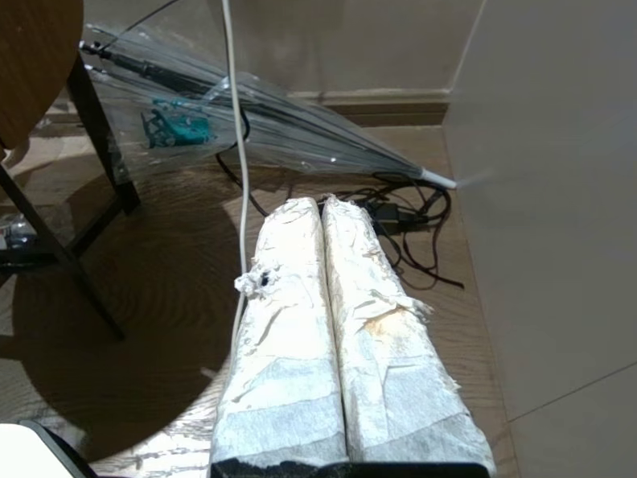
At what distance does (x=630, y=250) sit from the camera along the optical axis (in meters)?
0.448

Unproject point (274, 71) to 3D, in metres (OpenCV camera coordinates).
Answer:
(-0.073, -0.266, 0.813)

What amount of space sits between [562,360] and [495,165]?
0.832ft

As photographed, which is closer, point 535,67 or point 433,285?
point 535,67

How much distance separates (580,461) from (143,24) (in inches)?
30.95

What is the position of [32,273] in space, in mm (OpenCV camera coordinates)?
(-460, 54, 784)

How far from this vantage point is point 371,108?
86.3 cm

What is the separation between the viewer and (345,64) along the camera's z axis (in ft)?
2.636

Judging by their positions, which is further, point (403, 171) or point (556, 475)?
point (403, 171)

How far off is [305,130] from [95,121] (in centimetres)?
31.7

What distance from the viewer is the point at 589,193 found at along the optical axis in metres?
0.495

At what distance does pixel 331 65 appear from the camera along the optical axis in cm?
80.6

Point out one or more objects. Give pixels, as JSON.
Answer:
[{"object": "clear folded umbrella", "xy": [256, 128]}]

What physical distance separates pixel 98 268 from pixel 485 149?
60.5 centimetres

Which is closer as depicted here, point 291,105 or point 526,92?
point 526,92

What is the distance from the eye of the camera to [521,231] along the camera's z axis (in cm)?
62.1

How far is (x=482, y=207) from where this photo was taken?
2.390 feet

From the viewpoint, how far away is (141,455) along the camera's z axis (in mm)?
650
